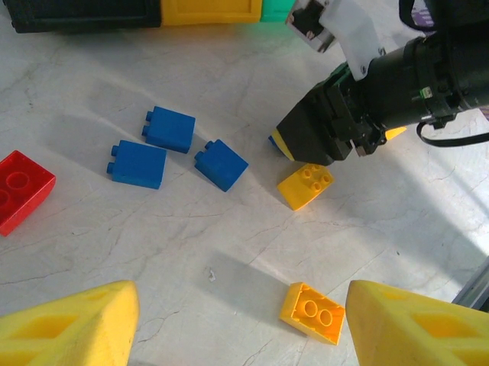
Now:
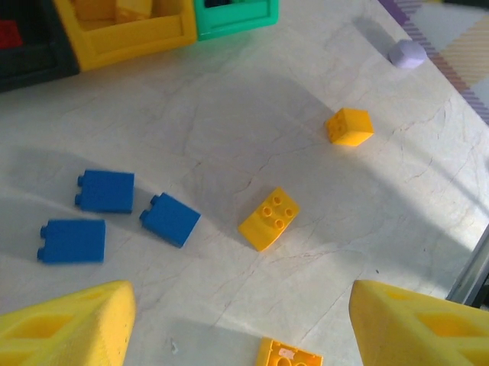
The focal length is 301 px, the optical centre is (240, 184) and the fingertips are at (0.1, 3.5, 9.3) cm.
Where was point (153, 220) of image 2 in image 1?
[206, 161]
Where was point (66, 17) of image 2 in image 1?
out of view
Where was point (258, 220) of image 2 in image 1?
[298, 180]
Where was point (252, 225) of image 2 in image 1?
[291, 184]
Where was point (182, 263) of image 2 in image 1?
[226, 205]
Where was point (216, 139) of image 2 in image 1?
[265, 108]
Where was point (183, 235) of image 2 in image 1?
[231, 180]
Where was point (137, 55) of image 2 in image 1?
[210, 21]
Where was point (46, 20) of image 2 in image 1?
out of view
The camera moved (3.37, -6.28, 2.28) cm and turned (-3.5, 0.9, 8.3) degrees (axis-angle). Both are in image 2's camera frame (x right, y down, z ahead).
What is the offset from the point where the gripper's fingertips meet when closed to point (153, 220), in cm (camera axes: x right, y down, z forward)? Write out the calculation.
Same point in image 1: (206, 161)
Lens distortion: small
Corrected for the turn = (206, 161) rotated by (3.5, -0.9, -8.3) degrees = (197, 148)
Shift in y = 148 - 220 = -72 px
Pixels from centre = 148 - 184 = -36 px
Depth = (focal length * move down - pixels from centre * move ahead) / shift = (301 * (-6.28) - (-36) * 2.28) / (-72) = (-1890.28 - (-82.08)) / (-72) = -1808.2 / (-72) = 25.1 cm
Right of the camera = (x - centre x) * depth / focal length = (153 - 240) * 25.1 / 301 = -7.3 cm
Down from the camera = (y - centre y) * depth / focal length = (220 - 184) * 25.1 / 301 = 3.0 cm
Offset = (right, down, depth) - fingertips = (-7.3, 3.0, 25.1) - (0.1, 3.5, 9.3) = (-7.4, -0.5, 15.8) cm
Between the fingers? no
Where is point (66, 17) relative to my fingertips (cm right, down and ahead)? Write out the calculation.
Same point in image 1: out of view, so can't triangulate
Depth by eye: about 23.3 cm
Right of the camera: about -13.7 cm
Down from the camera: about -13.1 cm
Offset = (right, down, depth) - fingertips = (-13.7, -13.1, 23.3) - (0.1, 3.5, 9.3) = (-13.8, -16.6, 14.0) cm
Between the fingers? no
